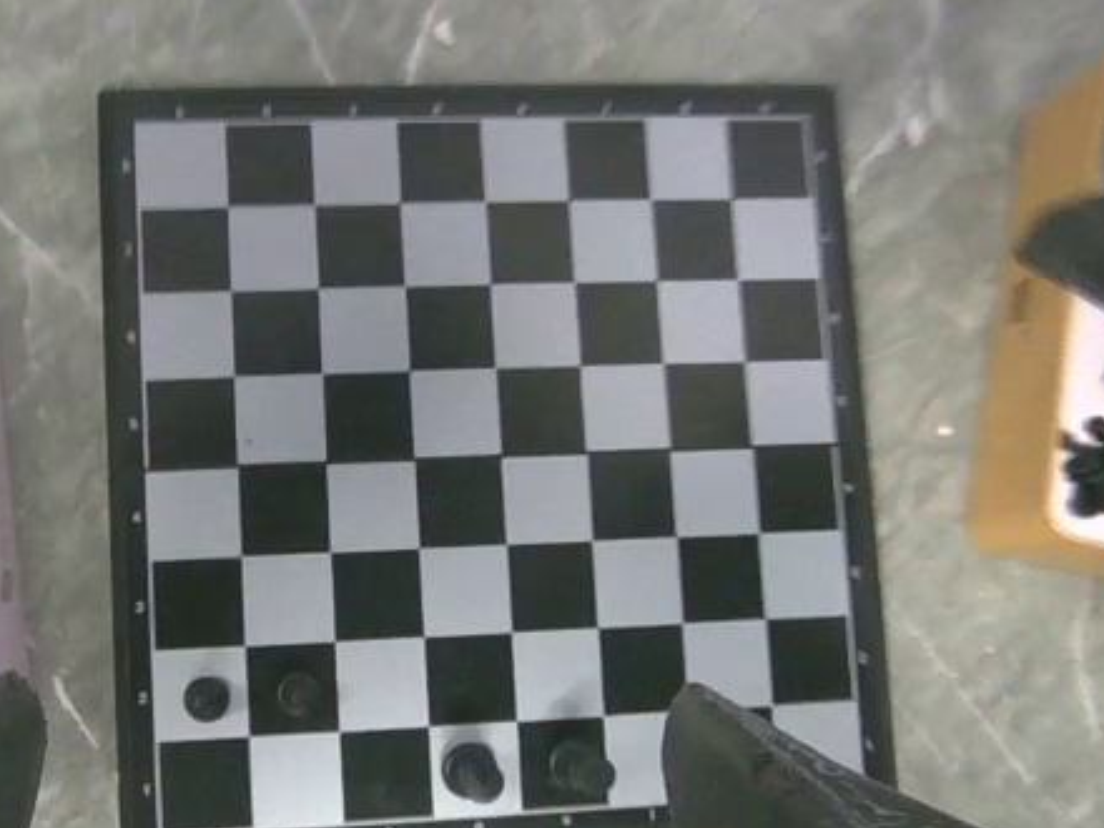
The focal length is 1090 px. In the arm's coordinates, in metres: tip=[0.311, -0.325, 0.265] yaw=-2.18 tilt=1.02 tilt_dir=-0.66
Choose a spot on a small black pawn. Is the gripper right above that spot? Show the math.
Small black pawn: pixel (472, 779)
Where the gripper would land: (319, 699)
Gap right in the picture ≈ 0.053 m
Gap up in the picture ≈ -0.027 m
Picture right, in the arm's axes = (cos(yaw), sin(yaw)) = (cos(-2.18), sin(-2.18)) = (-0.572, -0.820)
Picture up, in the arm's axes = (-sin(yaw), cos(yaw)) = (0.820, -0.572)
Move = gap right × picture right + gap up × picture up = 0.053 × (-0.572, -0.820) + (-0.027) × (0.820, -0.572) = (-0.052, -0.028) m
New position = tip + move = (0.311, -0.325) + (-0.052, -0.028) = (0.259, -0.353) m
Distance to move = √((-0.052)² + (-0.028)²) = 0.059 m
Lined up (within 0.02 m)? 0.059 ≥ 0.02, so no
